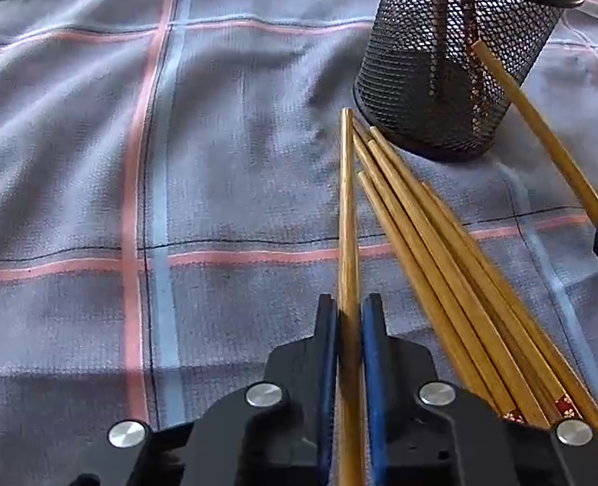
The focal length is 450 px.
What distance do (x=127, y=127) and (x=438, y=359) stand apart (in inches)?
6.33

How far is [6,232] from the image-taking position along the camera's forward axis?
151 mm

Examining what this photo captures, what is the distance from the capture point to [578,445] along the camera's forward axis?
6.2 centimetres

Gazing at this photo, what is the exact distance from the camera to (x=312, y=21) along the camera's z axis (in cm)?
24.9

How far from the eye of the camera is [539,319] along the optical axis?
0.165 m

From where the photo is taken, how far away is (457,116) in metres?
0.184

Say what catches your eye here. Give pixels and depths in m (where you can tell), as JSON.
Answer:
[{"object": "mesh holder", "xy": [470, 32]}, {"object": "checked cloth", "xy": [18, 162], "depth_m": 0.166}]

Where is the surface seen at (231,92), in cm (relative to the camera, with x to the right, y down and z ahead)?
(-3.4, -7.3, 20.7)

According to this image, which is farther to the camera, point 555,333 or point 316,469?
point 555,333

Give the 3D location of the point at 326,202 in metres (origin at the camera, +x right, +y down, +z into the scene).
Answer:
(0.011, -0.017, 0.182)

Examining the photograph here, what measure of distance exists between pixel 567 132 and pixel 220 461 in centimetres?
25.9

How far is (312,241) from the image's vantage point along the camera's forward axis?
0.171 m

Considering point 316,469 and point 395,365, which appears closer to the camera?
point 316,469

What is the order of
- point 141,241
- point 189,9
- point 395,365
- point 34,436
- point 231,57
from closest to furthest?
point 395,365
point 34,436
point 141,241
point 231,57
point 189,9

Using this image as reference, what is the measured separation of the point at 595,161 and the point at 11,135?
0.316 metres

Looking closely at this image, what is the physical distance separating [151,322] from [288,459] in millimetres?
87

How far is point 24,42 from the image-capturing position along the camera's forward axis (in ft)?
0.678

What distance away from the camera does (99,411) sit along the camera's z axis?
0.126 m
